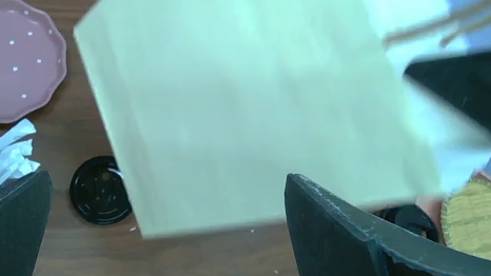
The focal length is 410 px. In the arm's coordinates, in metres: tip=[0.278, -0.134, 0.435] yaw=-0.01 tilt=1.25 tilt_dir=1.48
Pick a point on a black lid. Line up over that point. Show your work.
Black lid: pixel (99, 196)
Where the gripper would land: (91, 258)
Offset right in the picture ≈ 0.002 m
Offset up in the picture ≈ 0.077 m
Picture right, in the arm's axes = (cos(yaw), sin(yaw)) = (cos(-0.01), sin(-0.01)) = (1.000, -0.010)
Picture up, in the arm's axes = (-sin(yaw), cos(yaw)) = (0.010, 1.000)
Move = offset right × picture right + offset up × picture up = 0.002 × (1.000, -0.010) + 0.077 × (0.010, 1.000) = (0.003, 0.077) m
Target = tip + move = (0.278, -0.134) + (0.003, 0.077) = (0.281, -0.057) m
Length of the move = √(0.003² + 0.077²) = 0.077 m
Lined up before moving (within 0.02 m)? 0.077 ≥ 0.02, so no
